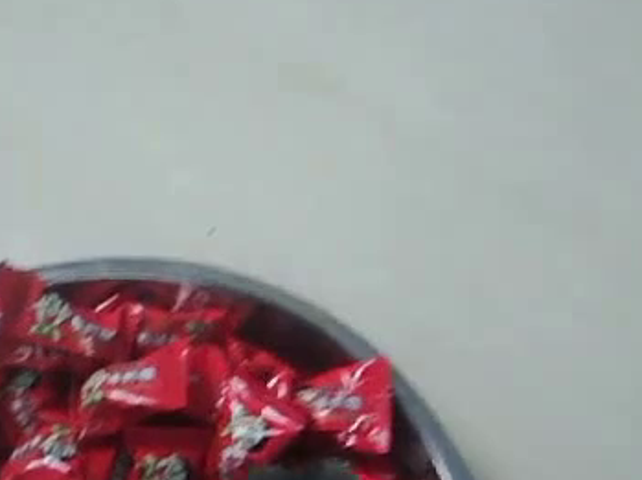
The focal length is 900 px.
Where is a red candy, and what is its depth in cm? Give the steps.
Pixel: (346, 400)
Opposite edges: (302, 405), (390, 405)
Apparent span = 390 - 302 = 88 px
Physical span: about 2.8 cm
Distance from the camera = focal length * physical span / apparent span = 900 * 2.8 / 88 = 28.6 cm
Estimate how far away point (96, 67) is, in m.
0.424
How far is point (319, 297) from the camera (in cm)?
35.4
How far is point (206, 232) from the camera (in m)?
0.371
